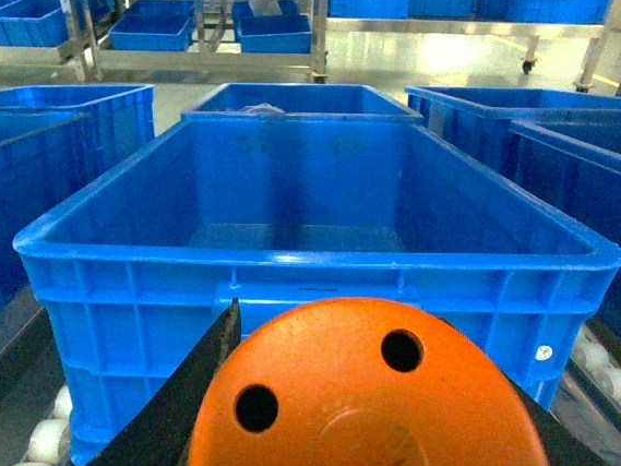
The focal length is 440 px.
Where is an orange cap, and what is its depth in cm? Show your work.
Pixel: (350, 385)
Edges: (210, 386), (511, 386)
Size in pixels = 511 - 210 = 301 px
Actual size ≈ 4.7 cm
Distance = focal length * actual size / size in pixels = 440 * 4.7 / 301 = 6.9 cm
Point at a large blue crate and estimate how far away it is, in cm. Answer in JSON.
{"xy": [270, 213], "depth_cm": 64.5}
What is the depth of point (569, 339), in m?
0.237
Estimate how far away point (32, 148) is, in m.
0.496
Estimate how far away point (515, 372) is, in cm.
24.8
